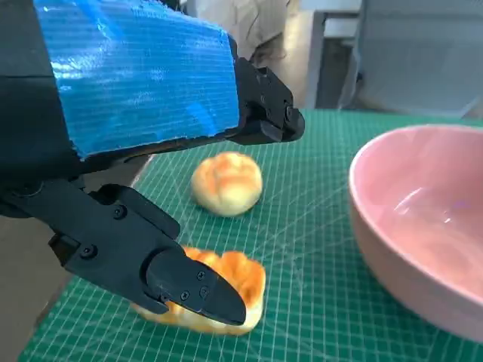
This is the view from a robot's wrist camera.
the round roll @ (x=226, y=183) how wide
~7.8 cm
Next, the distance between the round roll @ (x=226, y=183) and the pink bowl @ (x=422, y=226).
~19.8 cm
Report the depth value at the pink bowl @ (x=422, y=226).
~28.6 cm
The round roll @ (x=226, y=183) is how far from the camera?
~30.9 cm
